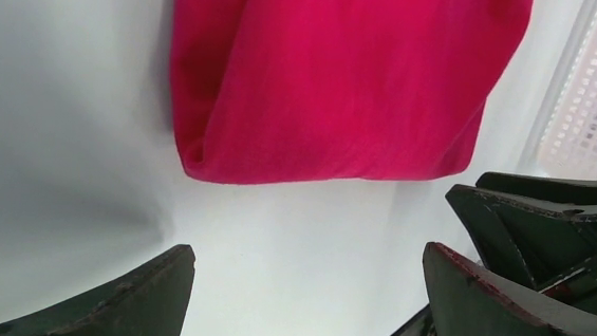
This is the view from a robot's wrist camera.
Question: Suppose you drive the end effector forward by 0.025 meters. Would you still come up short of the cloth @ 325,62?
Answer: yes

